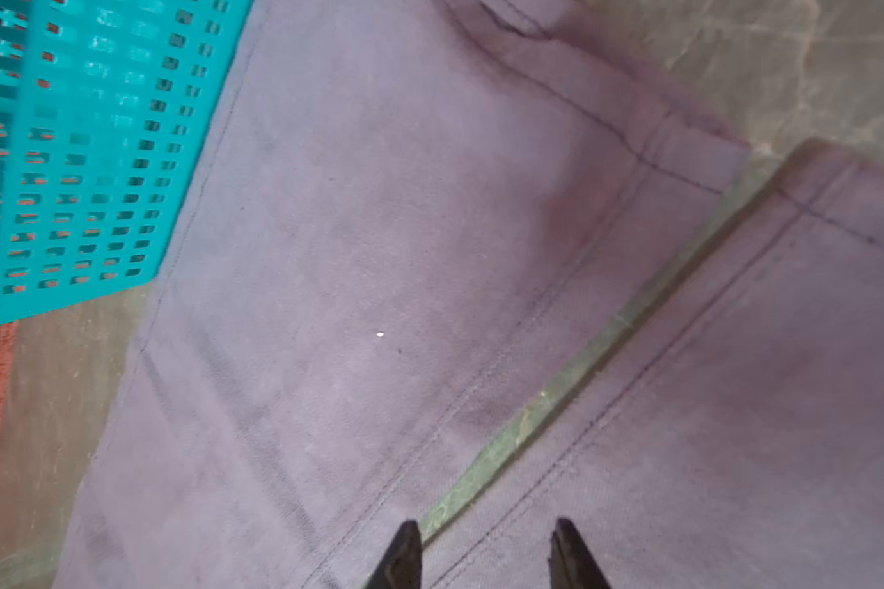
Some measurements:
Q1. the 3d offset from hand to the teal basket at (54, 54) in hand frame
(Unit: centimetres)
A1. 17.9 left, 9.5 up and 14.8 forward

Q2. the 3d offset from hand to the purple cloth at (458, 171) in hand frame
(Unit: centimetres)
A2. 0.5 left, 5.7 up and 9.8 forward

